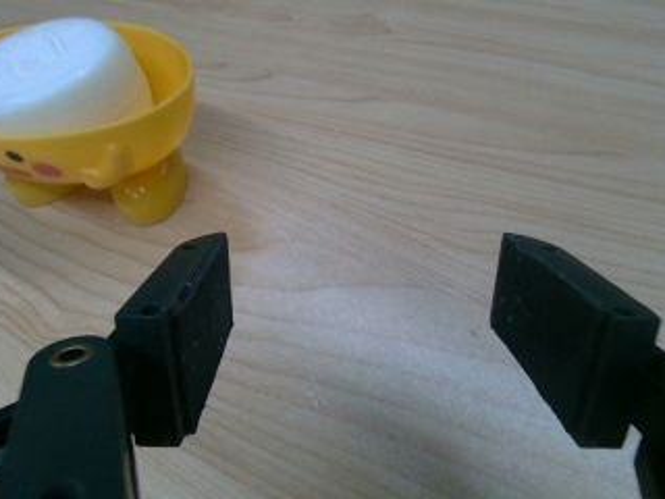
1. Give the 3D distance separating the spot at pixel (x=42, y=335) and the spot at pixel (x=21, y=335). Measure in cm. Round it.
1
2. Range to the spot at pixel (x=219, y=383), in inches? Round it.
6
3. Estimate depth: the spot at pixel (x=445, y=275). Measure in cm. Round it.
17
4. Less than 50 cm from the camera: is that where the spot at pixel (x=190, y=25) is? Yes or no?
yes
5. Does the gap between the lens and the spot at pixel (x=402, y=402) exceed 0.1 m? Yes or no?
yes
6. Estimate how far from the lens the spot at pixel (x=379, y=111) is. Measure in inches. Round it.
9
